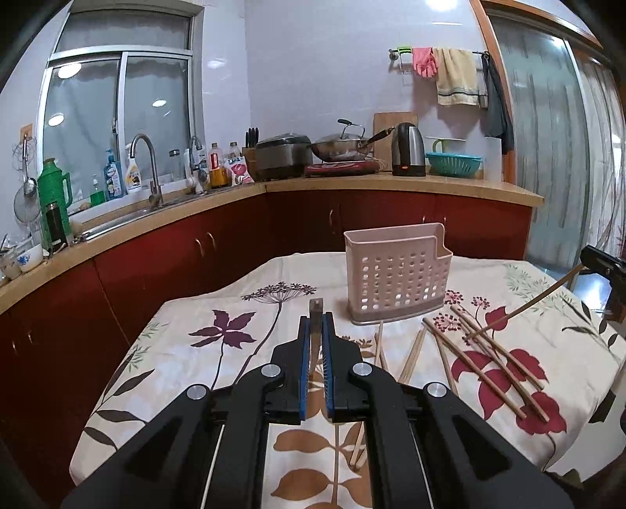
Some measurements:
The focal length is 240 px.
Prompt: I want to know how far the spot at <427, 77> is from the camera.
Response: Approx. 83.5 cm.

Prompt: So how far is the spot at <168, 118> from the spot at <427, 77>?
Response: Approx. 154.7 cm.

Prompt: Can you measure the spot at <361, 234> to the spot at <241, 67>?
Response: Approx. 185.4 cm.

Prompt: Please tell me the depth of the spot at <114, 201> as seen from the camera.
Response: Approx. 84.3 cm.

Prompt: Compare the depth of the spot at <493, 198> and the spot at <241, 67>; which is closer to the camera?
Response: The spot at <493, 198>.

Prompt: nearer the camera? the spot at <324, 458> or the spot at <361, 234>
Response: The spot at <324, 458>.

